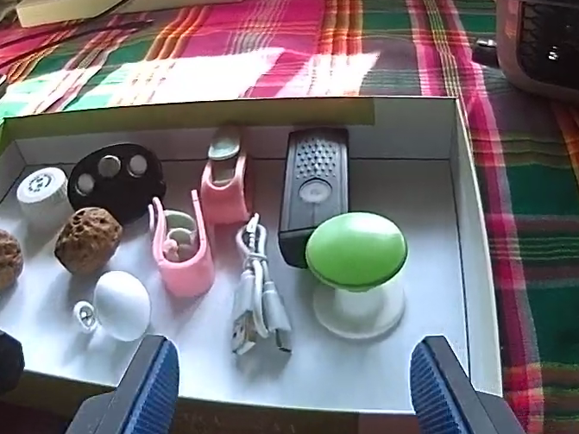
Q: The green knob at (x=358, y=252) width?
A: Close to 3.3 centimeters.
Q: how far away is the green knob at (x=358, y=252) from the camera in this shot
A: It's about 17.0 centimeters away.
